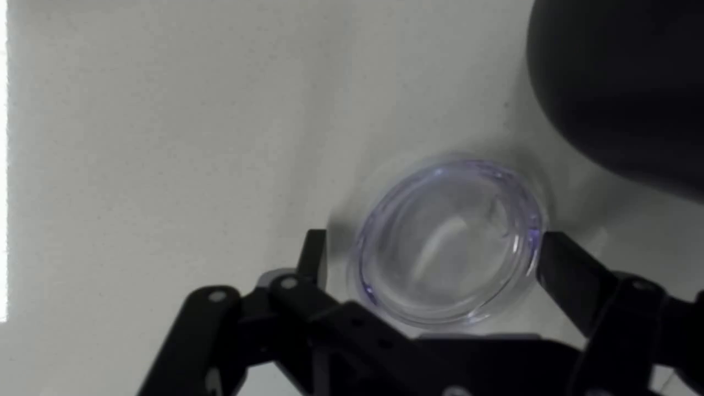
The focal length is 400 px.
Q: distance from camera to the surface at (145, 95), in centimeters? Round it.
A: 14 centimeters
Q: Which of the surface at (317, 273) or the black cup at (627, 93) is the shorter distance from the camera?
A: the black cup at (627, 93)
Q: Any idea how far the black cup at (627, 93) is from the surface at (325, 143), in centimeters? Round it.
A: 9 centimeters
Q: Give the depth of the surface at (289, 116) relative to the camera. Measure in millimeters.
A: 147 millimeters
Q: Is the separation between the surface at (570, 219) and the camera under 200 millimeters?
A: yep
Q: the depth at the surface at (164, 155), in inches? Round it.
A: 6 inches
